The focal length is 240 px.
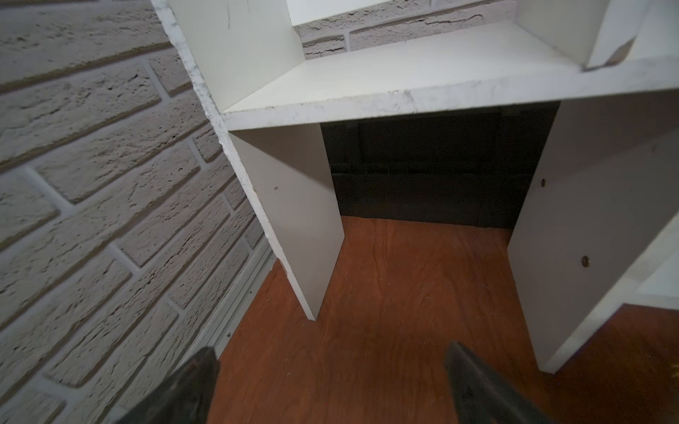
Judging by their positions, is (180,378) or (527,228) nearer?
(180,378)

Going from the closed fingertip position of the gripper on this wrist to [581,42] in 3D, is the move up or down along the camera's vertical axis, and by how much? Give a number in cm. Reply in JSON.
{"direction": "up", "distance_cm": 11.2}

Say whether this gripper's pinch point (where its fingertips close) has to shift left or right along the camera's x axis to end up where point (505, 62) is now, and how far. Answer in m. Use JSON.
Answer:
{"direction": "right", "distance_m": 0.079}

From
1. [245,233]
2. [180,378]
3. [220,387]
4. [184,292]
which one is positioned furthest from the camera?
[245,233]

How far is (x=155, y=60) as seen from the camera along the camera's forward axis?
0.29 metres

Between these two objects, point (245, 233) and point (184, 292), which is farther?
point (245, 233)

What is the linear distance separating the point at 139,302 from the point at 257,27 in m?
0.32

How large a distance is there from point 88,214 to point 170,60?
20.5 cm

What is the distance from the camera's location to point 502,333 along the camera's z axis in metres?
0.26

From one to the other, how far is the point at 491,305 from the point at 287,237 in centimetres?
24.9

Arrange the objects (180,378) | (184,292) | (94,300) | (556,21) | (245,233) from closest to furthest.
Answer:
(180,378) < (556,21) < (94,300) < (184,292) < (245,233)

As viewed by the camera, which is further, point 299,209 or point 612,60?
point 299,209

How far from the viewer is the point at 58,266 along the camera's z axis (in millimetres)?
225

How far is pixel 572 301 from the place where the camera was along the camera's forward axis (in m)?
0.18

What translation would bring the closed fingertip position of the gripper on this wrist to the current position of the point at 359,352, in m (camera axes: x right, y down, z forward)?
(0.027, 0.100, 0.179)

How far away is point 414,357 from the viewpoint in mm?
258

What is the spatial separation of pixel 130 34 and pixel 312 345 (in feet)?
1.30

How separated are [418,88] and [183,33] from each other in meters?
0.13

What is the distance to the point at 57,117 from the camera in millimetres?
218

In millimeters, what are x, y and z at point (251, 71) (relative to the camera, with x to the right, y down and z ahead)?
(-65, -102, 182)

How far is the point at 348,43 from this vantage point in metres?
0.29

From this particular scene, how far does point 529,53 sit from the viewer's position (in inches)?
4.53

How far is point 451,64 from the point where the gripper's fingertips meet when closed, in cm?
14.5

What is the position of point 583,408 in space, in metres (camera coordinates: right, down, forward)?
(0.211, 0.156, 0.201)

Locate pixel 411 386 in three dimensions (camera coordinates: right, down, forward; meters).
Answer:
(0.076, 0.164, 0.240)

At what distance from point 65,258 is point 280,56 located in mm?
275

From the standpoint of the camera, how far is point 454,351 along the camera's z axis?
8.9 cm
